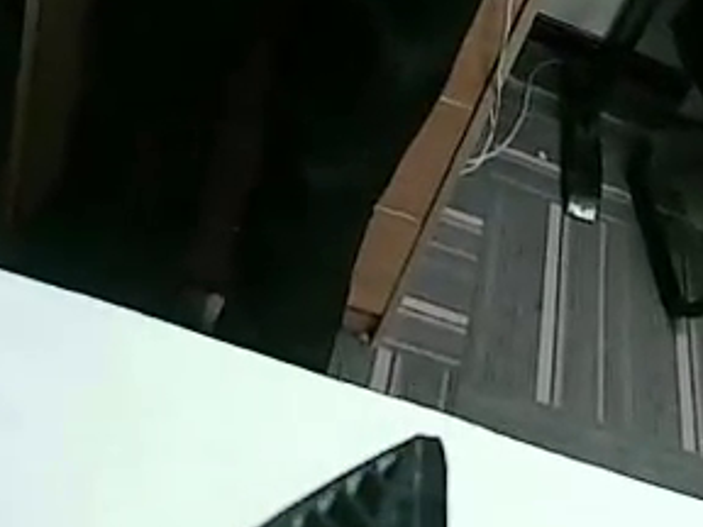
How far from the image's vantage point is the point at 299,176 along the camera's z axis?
1312 mm

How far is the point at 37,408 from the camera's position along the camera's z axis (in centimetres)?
50.4

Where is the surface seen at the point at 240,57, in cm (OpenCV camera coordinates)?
(-11.8, -22.5, 124.2)

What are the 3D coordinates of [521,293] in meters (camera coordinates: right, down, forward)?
(0.302, 0.054, 1.948)

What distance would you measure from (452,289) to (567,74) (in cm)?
88.9

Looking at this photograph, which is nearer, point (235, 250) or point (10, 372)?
point (10, 372)

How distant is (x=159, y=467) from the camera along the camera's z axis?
49.8cm

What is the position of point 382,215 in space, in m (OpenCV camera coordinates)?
(0.043, -0.067, 1.564)

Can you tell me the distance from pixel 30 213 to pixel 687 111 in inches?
62.37

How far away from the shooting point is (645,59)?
252.2 cm

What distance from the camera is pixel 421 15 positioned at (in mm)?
1143

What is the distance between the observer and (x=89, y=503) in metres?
0.476

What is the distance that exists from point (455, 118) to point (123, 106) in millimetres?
415

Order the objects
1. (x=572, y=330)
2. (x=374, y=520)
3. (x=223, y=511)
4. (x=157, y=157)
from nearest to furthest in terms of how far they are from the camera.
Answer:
(x=374, y=520)
(x=223, y=511)
(x=157, y=157)
(x=572, y=330)

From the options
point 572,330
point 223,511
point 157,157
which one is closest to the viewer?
point 223,511

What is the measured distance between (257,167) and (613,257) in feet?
3.237

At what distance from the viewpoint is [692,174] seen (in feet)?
7.906

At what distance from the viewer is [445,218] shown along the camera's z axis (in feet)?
6.698

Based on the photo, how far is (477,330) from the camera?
1834mm

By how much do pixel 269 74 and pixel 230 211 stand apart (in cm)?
22.7

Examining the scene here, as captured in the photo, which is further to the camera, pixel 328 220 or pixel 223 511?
pixel 328 220

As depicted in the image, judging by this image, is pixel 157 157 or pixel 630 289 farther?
pixel 630 289

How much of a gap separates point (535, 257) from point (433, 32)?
949mm
